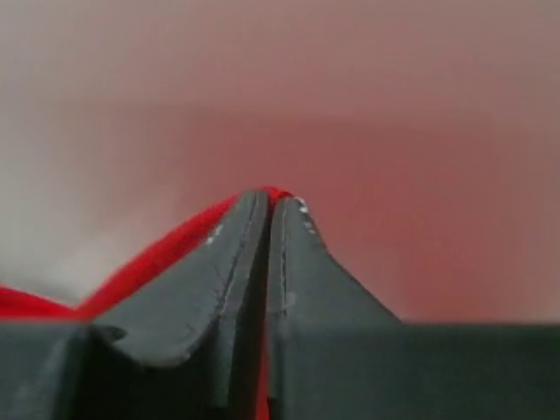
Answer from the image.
### Compare the surface at (426,79) with the surface at (147,225): which one is closer to the camera? Answer in JSON.
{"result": "surface at (426,79)"}

### Checking: how far is the surface at (147,225) from the surface at (426,79) in mm? Answer in JSON.
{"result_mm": 398}

### From the camera, how far is the surface at (163,28) in mm? Answer in JSON.
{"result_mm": 615}

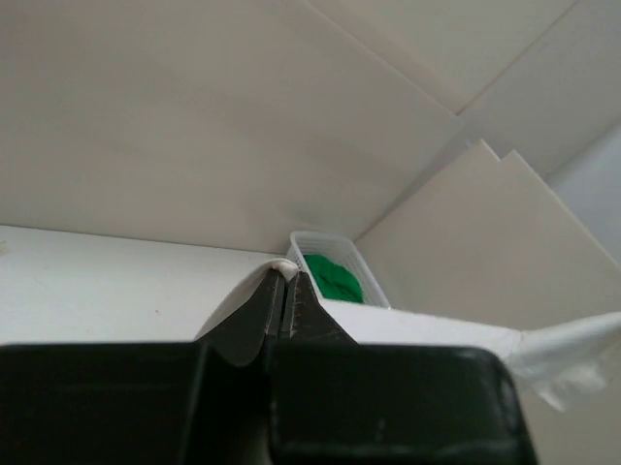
### Compare the surface at (334,61) with the surface at (338,251): which one is closer to the camera? Answer in JSON.
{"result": "surface at (334,61)"}

### Checking: how far is the surface at (548,230) from the surface at (310,18) in mm? Answer in JSON.
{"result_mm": 656}

### From the camera, how far is the surface at (382,138) in mm? Answer in JSON.
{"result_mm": 845}

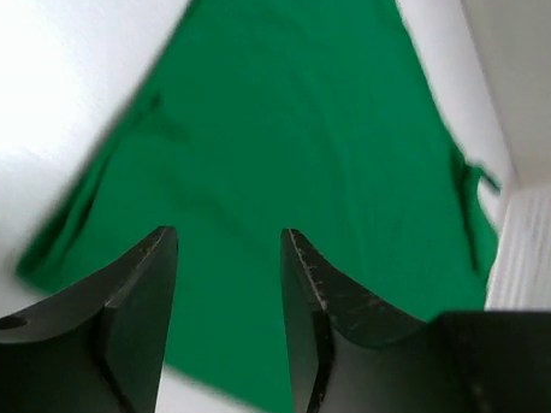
### Compare the surface at (183,110) with the surface at (304,302): which one is closer to the camera? Answer in JSON.
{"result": "surface at (304,302)"}

### Checking: how far is the surface at (499,34) from the surface at (28,230) in mm? Answer in JSON.
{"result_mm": 571}

### From the camera, how far is the surface at (499,34) in mm? Answer in JSON.
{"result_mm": 566}

